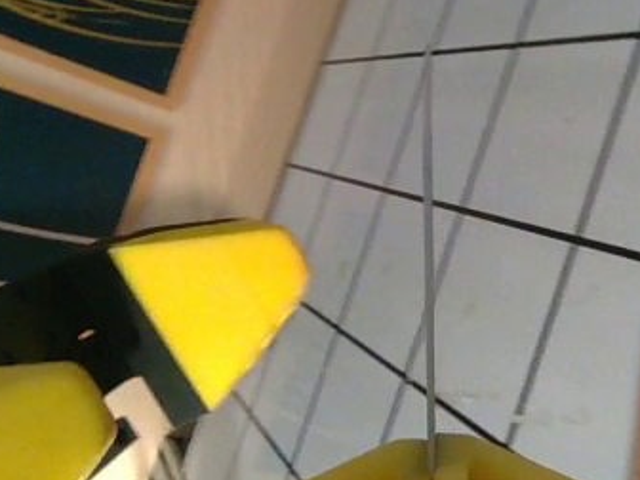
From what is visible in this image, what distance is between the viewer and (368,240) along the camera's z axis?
51.8 centimetres

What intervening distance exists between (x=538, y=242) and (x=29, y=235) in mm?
521

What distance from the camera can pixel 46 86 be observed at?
70.6 cm

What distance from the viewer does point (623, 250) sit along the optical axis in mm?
304

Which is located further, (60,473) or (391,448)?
(60,473)

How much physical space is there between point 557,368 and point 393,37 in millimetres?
335

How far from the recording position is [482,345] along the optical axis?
1.224 feet

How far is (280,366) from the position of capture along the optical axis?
58.9 centimetres

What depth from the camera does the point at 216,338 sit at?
0.737 feet

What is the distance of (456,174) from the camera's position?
1.441 feet

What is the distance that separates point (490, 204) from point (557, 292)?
3.11 inches

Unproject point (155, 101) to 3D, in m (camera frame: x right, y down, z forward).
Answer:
(-0.156, -0.133, 0.740)

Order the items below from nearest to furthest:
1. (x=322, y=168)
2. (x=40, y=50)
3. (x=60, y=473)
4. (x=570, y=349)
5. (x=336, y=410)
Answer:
1. (x=60, y=473)
2. (x=570, y=349)
3. (x=336, y=410)
4. (x=322, y=168)
5. (x=40, y=50)

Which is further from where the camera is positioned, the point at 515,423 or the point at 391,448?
the point at 515,423

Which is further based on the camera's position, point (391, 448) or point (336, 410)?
point (336, 410)

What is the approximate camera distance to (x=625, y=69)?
0.332 metres

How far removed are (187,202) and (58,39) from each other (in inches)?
7.50

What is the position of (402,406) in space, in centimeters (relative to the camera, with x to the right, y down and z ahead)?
(4.7, 9.3, 42.3)

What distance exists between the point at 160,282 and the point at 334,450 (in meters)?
0.285

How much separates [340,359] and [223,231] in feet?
0.991

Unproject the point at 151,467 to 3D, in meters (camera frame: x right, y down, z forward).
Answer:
(-0.169, 0.231, 0.802)

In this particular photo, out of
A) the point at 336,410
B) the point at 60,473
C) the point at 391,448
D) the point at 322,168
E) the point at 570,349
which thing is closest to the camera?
the point at 391,448

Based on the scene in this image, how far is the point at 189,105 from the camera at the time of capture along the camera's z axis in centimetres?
75.1
